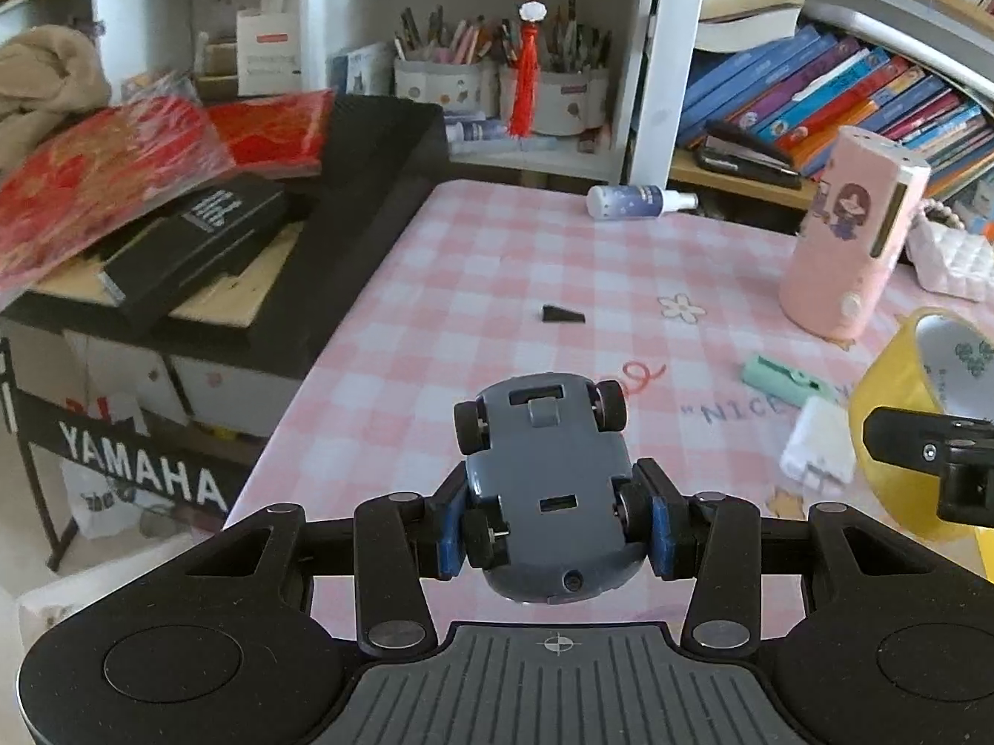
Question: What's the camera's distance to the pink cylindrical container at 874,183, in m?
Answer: 0.34 m

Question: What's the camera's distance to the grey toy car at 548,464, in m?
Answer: 0.12 m

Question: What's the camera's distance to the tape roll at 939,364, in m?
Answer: 0.19 m

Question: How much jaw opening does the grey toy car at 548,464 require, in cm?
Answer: 4 cm

